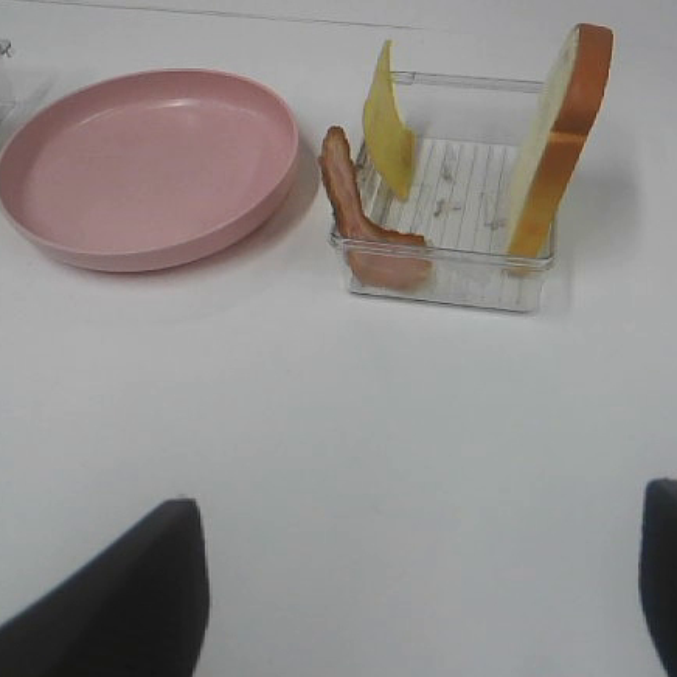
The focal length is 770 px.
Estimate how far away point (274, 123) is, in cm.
58.0
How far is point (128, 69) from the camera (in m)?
0.66
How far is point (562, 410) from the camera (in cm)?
43.0
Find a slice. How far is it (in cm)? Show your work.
Location: (572, 97)
Endpoints: (511, 254), (598, 26)
Size in the image = sqrt((598 - 511)**2 + (254 - 26)**2) = 244 px
Physical size ~ 13.3 cm
Depth = focal length * physical size / size in the image = 770 * 13.3 / 244 = 42.0 cm
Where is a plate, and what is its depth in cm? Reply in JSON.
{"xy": [143, 171], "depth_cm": 56.1}
